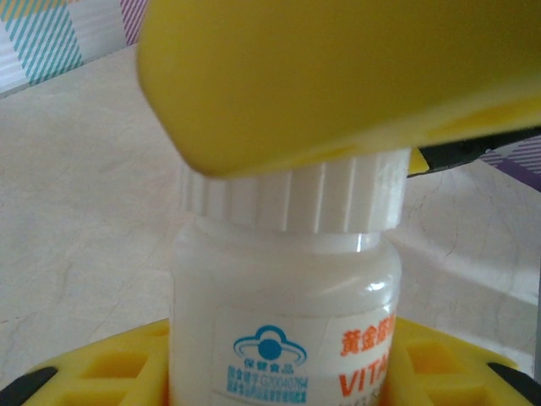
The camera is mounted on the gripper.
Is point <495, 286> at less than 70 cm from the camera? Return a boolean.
true
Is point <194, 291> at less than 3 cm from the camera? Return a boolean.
false
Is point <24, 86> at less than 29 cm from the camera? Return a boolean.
false
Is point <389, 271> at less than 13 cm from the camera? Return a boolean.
true
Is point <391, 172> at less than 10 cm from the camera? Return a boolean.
true
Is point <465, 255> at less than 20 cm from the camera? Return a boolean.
false
